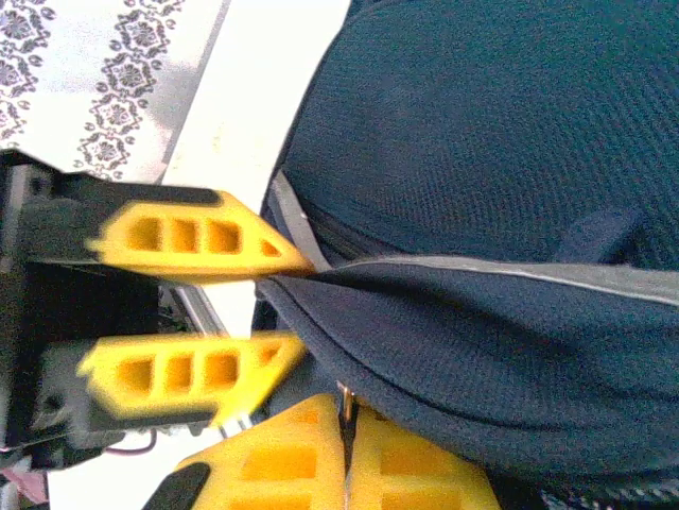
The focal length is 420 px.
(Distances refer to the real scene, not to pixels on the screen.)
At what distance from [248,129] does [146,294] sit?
1.099 feet

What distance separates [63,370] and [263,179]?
0.33 m

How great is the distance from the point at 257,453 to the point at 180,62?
0.67m

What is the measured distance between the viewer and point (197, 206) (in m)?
0.13

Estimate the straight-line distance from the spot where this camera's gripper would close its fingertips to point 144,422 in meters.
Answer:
0.06

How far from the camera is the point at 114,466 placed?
1.858 ft

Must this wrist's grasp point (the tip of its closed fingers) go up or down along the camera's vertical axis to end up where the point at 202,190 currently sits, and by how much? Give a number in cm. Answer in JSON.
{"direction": "up", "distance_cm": 5.7}

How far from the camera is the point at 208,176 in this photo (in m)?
0.52

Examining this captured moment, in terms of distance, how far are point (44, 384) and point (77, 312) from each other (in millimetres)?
26

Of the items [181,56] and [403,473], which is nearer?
[403,473]

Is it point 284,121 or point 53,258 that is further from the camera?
point 284,121

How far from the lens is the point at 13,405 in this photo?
115 millimetres

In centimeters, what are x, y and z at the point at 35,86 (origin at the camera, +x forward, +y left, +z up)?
(53.5, 39.5, 22.4)

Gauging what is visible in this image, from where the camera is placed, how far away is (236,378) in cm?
13.0

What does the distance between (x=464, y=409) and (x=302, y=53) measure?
41.8cm

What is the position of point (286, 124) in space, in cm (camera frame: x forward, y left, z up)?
(41.5, 5.3, 13.4)

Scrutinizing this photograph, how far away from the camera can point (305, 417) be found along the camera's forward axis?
0.08 metres

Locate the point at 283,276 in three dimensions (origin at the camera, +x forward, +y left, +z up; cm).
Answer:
(11.8, 1.6, -0.5)

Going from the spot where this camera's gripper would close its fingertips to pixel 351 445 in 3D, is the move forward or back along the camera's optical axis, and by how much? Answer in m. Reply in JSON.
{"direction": "back", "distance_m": 0.025}

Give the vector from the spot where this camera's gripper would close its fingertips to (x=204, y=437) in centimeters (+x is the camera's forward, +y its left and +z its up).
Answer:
(34.5, 14.4, -15.2)

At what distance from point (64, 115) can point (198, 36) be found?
0.718 ft

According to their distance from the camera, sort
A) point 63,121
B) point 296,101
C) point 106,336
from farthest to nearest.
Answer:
point 63,121 → point 296,101 → point 106,336

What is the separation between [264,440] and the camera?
0.231ft

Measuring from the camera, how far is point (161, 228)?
0.13m

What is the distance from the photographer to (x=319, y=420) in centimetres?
7.8

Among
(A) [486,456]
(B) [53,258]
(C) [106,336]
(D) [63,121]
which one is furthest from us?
(D) [63,121]

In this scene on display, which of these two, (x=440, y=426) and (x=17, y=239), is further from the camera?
(x=17, y=239)
